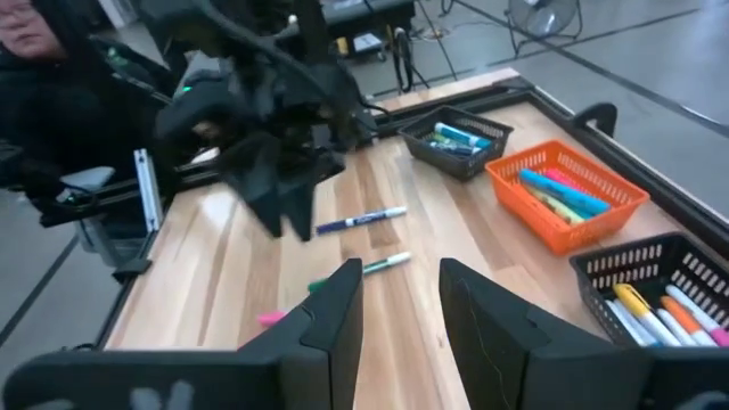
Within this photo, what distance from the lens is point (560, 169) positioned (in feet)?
1.65

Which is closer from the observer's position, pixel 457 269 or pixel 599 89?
pixel 457 269

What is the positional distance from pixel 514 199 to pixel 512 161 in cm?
7.1

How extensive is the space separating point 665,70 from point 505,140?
2.58 metres

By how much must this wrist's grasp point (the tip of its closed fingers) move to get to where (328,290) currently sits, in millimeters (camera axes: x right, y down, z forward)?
(-19, 0, -26)

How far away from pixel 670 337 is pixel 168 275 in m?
0.61

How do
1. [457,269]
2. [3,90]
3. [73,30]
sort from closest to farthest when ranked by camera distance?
1. [457,269]
2. [73,30]
3. [3,90]

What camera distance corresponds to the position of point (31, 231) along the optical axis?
2.43 m

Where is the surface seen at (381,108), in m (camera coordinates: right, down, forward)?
(0.030, -0.193, 0.728)

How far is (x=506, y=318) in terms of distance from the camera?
0.224ft

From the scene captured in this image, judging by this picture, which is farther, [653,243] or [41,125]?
[41,125]

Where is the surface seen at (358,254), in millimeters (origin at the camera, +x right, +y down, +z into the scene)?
(-10, 64, 498)

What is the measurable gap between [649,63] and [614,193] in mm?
2745

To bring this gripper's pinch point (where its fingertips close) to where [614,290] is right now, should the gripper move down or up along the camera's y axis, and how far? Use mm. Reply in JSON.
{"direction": "down", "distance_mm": 64}

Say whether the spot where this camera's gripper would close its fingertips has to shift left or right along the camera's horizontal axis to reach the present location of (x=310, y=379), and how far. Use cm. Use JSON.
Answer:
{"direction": "left", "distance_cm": 1.8}

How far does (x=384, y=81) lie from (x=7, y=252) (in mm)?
2852

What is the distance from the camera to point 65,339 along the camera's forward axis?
165.6 centimetres

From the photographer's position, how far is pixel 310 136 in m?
0.34

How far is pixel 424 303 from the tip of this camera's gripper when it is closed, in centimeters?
32.6

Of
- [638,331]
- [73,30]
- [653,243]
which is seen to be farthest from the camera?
[73,30]

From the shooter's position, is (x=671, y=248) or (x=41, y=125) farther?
(x=41, y=125)

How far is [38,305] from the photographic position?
187.5 centimetres

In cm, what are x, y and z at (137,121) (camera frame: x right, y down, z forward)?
(-39.6, -14.8, 63.5)

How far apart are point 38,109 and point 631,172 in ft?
3.41

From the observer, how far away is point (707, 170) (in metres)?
1.62

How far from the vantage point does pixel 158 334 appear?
46.6 cm

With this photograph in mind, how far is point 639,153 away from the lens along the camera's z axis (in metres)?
1.79
